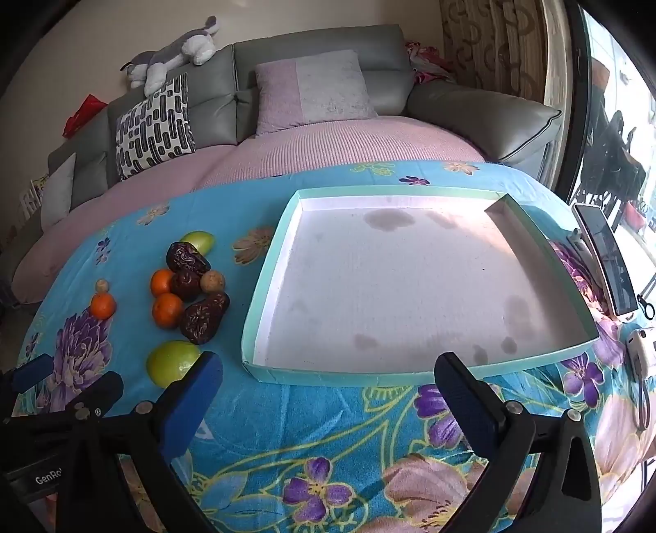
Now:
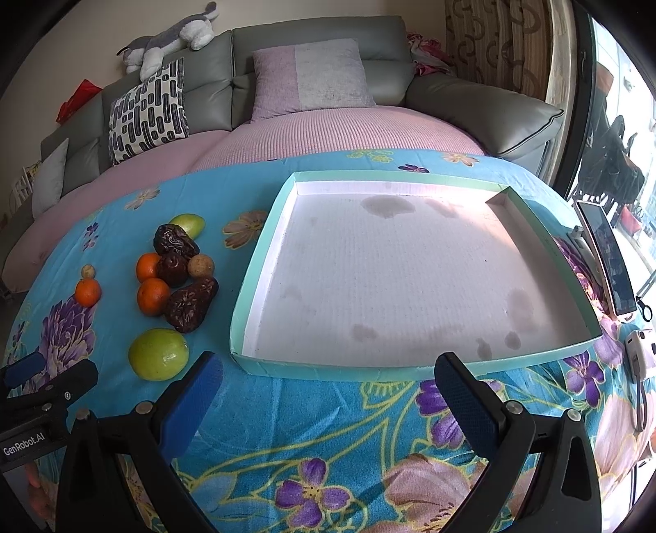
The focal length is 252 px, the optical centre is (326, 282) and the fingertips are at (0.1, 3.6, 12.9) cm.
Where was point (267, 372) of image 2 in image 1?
[276, 379]
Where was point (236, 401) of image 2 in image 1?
[248, 406]
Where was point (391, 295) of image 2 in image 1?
[392, 306]
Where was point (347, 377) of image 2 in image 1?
[350, 383]
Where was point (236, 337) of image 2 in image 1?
[247, 347]
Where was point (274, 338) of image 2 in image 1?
[283, 348]
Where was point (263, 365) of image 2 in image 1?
[272, 373]
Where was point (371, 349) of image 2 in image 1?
[372, 357]
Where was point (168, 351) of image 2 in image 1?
[184, 361]
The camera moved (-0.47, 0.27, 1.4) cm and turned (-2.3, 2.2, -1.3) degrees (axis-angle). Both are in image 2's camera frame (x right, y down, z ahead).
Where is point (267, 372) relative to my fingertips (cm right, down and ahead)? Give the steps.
Same point in image 1: (276, 379)
Lens distortion: small
Corrected for the turn = (276, 379) rotated by (2.3, -2.2, 1.3) degrees = (265, 367)
Parallax in y = 367 - 372 = -5 px, too small to triangulate
Depth: about 14.4 cm
Right of the camera: about -3.7 cm
Down from the camera: about 5.5 cm
Offset = (right, down, depth) - fingertips = (-3.7, 5.5, 14.4) - (0.1, 3.6, 12.9) = (-3.8, 1.9, 1.5) cm
Between the fingers? no
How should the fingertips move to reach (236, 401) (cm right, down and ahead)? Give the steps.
Same point in image 1: (248, 406)
Lens distortion: too large to triangulate
Depth: about 14.4 cm
Right of the camera: about -5.9 cm
Down from the camera: about 7.8 cm
Offset = (right, down, depth) - fingertips = (-5.9, 7.8, 14.4) - (0.1, 3.6, 12.9) = (-6.0, 4.2, 1.5) cm
Between the fingers? no
